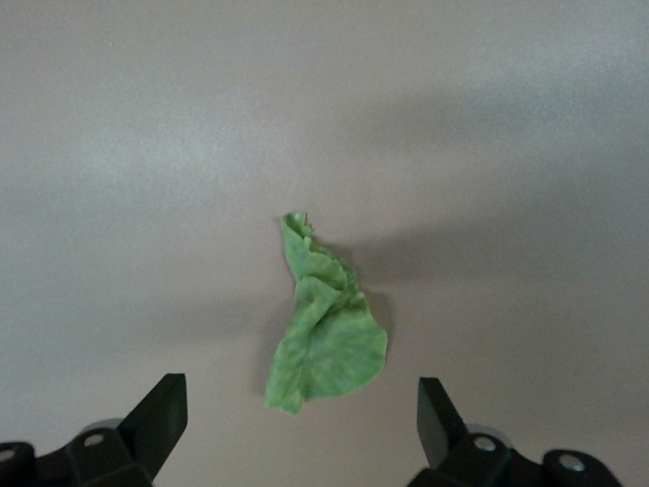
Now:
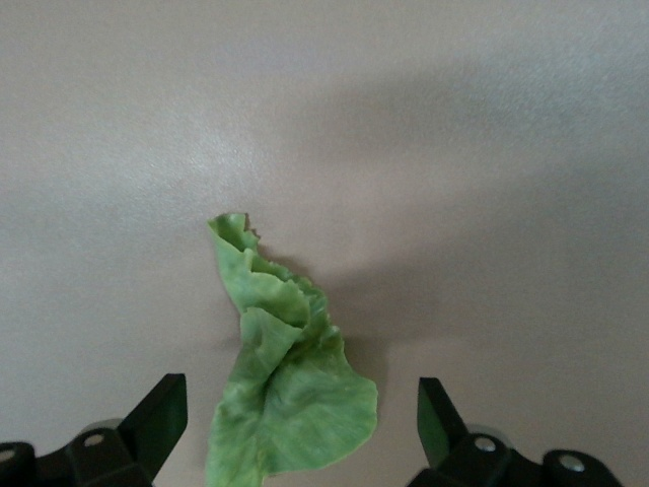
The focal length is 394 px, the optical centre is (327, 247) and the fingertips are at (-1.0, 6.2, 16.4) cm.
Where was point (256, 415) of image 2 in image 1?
[304, 351]
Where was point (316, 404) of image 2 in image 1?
[344, 347]
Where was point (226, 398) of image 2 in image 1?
[287, 336]
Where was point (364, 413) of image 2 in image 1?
[377, 355]
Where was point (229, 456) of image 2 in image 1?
[284, 378]
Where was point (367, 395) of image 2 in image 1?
[380, 342]
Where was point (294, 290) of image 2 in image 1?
[337, 266]
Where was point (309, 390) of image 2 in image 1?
[342, 334]
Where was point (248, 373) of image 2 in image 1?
[303, 320]
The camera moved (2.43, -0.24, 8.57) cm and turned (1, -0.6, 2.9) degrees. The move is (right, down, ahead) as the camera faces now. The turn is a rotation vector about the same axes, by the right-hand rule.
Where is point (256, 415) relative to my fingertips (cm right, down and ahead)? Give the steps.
Match in image 1: (304, 351)
Lens distortion: small
Corrected for the turn = (304, 351) rotated by (-1, 0.6, -2.9) degrees = (314, 359)
Parallax in x = 314 - 256 = 58 px
Pixels from centre = 314 - 327 = -13 px
Depth = (focal length × move right - pixels from centre × move ahead) / parallax = (394 × 2.43 - (-13) × 8.57) / 58 = (957.42 - (-111.41)) / 58 = 1068.83 / 58 = 18.4 cm
Right of the camera = (x - centre x) × depth / focal length = (256 - 327) × 18.4 / 394 = -3.3 cm
Down from the camera = (y - centre y) × depth / focal length = (415 - 247) × 18.4 / 394 = 7.8 cm
From the fingertips = (right, down, depth) - fingertips = (-3.3, 7.8, 18.4) - (-1.0, 6.2, 16.4) = (-2.3, 1.6, 2.0) cm
Would the fingertips close on that exact spot? no
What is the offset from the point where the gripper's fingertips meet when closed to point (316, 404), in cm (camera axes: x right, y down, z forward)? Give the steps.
Match in image 1: (344, 347)
Lens distortion: small
Corrected for the turn = (344, 347) rotated by (-1, 0.6, -2.9) degrees = (353, 353)
Parallax in y = 353 - 404 = -51 px
Pixels from centre = 353 - 247 = 106 px
Depth = (focal length × move down - pixels from centre × move ahead) / parallax = (394 × (-0.24) - 106 × 8.57) / (-51) = (-94.56 - 908.42) / (-51) = -1002.98 / (-51) = 19.7 cm
Right of the camera = (x - centre x) × depth / focal length = (316 - 327) × 19.7 / 394 = -0.5 cm
Down from the camera = (y - centre y) × depth / focal length = (404 - 247) × 19.7 / 394 = 7.9 cm
From the fingertips = (right, down, depth) - fingertips = (-0.5, 7.9, 19.7) - (-1.0, 6.2, 16.4) = (0.5, 1.7, 3.3) cm
Would the fingertips close on that exact spot? no
